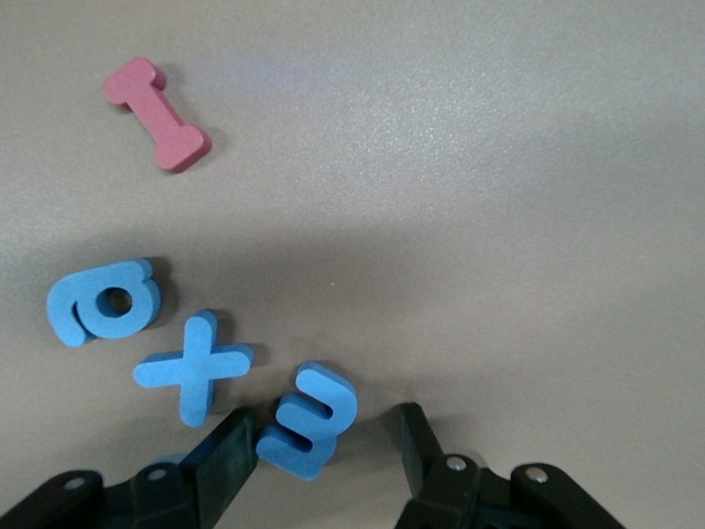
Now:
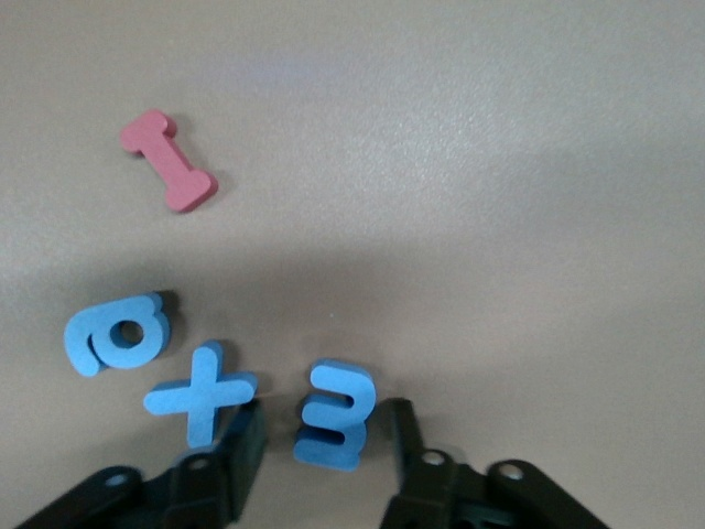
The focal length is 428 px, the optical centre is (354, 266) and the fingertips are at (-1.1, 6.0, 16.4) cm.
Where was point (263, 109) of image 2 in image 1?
[260, 60]
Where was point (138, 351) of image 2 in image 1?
[126, 320]
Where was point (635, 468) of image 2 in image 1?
[640, 465]
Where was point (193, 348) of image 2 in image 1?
[185, 318]
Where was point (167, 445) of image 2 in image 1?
[159, 420]
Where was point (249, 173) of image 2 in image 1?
[245, 130]
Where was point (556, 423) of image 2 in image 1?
[561, 418]
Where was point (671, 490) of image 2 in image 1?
[676, 487]
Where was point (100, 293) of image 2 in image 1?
[85, 259]
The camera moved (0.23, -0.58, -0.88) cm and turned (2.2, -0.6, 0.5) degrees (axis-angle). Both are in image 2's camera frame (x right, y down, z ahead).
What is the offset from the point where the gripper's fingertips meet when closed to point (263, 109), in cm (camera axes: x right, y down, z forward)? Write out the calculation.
In image 1: (260, 60)
Lens distortion: small
With the camera's turn undone = (260, 60) rotated by (-2.2, 0.6, -0.5) degrees = (265, 81)
Disparity in y = 81 - 109 = -28 px
Pixels from centre = 81 - 266 = -185 px
Depth = (focal length * move down - pixels from centre * move ahead) / disparity = (428 * (-0.58) - (-185) * (-0.88)) / (-28) = (-248.24 - 162.8) / (-28) = -411.04 / (-28) = 14.7 cm
Right of the camera = (x - centre x) * depth / focal length = (263 - 354) * 14.7 / 428 = -3.1 cm
Down from the camera = (y - centre y) * depth / focal length = (109 - 266) * 14.7 / 428 = -5.4 cm
From the fingertips = (right, down, depth) - fingertips = (-3.1, -5.4, 14.7) - (-1.1, 6.0, 16.4) = (-2.0, -11.4, -1.7) cm
Between the fingers? no
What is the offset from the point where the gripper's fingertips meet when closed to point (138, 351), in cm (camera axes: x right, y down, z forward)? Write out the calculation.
In image 1: (126, 320)
Lens distortion: small
With the camera's turn undone = (126, 320) rotated by (-2.2, 0.6, -0.5) degrees = (131, 338)
Disparity in y = 338 - 351 = -13 px
Pixels from centre = 338 - 266 = 72 px
Depth = (focal length * move down - pixels from centre * move ahead) / disparity = (428 * (-0.58) - 72 * (-0.88)) / (-13) = (-248.24 - (-63.36)) / (-13) = -184.88 / (-13) = 14.2 cm
Right of the camera = (x - centre x) * depth / focal length = (138 - 354) * 14.2 / 428 = -7.2 cm
Down from the camera = (y - centre y) * depth / focal length = (351 - 266) * 14.2 / 428 = 2.8 cm
From the fingertips = (right, down, depth) - fingertips = (-7.2, 2.8, 14.2) - (-1.1, 6.0, 16.4) = (-6.1, -3.2, -2.2) cm
Between the fingers? no
